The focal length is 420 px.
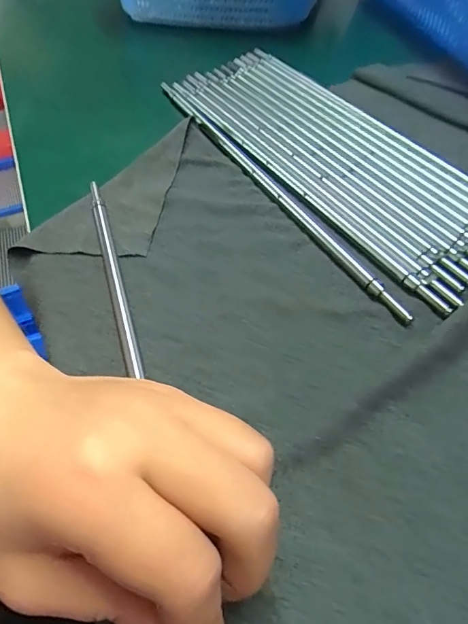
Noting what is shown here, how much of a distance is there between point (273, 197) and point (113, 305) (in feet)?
0.391

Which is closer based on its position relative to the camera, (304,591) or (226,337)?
(304,591)

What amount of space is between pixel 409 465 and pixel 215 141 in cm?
23.5

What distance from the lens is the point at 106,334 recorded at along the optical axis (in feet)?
0.665

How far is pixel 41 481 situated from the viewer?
10.6 centimetres

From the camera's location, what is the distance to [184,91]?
12.87 inches

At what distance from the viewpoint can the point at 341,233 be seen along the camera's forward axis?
24.0 cm

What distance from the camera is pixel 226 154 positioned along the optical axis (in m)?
0.286

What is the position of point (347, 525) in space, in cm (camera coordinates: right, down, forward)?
(4.1, 7.6, 15.0)

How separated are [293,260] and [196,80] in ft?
0.646

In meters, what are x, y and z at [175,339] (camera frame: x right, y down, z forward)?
(-0.028, 0.013, 0.201)

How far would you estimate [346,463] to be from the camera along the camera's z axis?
164 millimetres

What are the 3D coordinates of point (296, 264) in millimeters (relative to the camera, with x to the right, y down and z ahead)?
(34, -26, 227)

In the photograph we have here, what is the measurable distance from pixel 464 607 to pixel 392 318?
114 mm

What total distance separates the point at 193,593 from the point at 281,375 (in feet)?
0.323

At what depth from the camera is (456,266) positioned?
8.51 inches

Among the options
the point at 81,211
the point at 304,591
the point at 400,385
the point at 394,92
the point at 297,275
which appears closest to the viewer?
the point at 304,591

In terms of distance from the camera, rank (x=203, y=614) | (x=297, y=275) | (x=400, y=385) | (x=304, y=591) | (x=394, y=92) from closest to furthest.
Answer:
(x=203, y=614), (x=304, y=591), (x=400, y=385), (x=297, y=275), (x=394, y=92)

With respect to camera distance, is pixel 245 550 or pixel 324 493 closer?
pixel 245 550

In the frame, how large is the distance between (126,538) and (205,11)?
1.408 feet

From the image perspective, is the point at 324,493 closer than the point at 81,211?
Yes

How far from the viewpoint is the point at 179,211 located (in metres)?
0.255

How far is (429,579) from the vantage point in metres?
0.140
